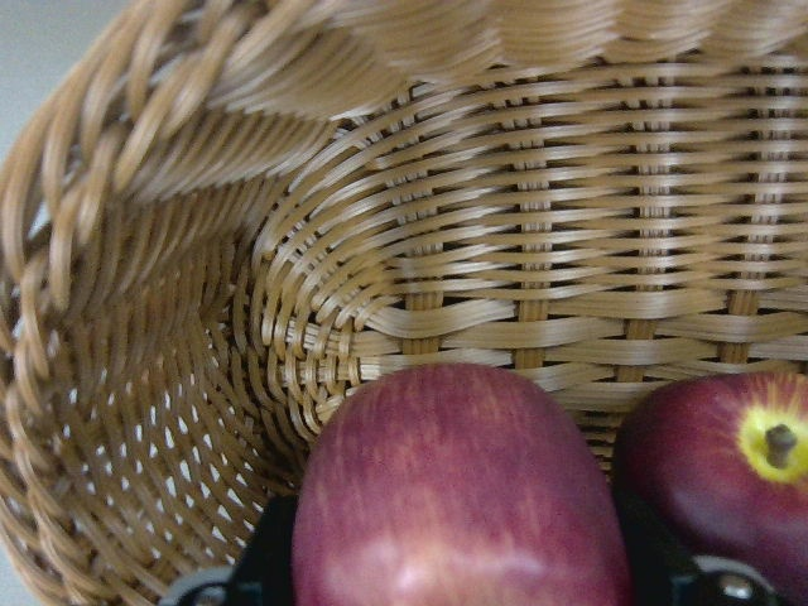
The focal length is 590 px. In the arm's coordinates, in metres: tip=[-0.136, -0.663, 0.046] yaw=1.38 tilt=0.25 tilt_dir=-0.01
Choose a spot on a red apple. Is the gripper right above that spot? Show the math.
Red apple: pixel (456, 489)
Where the gripper would land: (437, 440)
Error right in the image ≈ -0.003 m
Error up in the image ≈ 0.034 m (measured parallel to the ground, though from here the point appears below the landing spot)
Image right, in the arm's axes = (cos(yaw), sin(yaw)) = (cos(1.38), sin(1.38)) = (0.190, 0.982)
Image up, in the arm's axes = (-sin(yaw), cos(yaw)) = (-0.982, 0.190)
Move = error right * image right + error up * image up = -0.003 * (0.190, 0.982) + 0.034 * (-0.982, 0.190) = (-0.034, 0.004) m
Goal = tip + move = (-0.136, -0.663) + (-0.034, 0.004) = (-0.170, -0.659) m
Distance to move = sqrt((-0.034)^2 + 0.004^2) = 0.034 m
Lined up (within 0.02 m)? 0.034 >= 0.02, so no
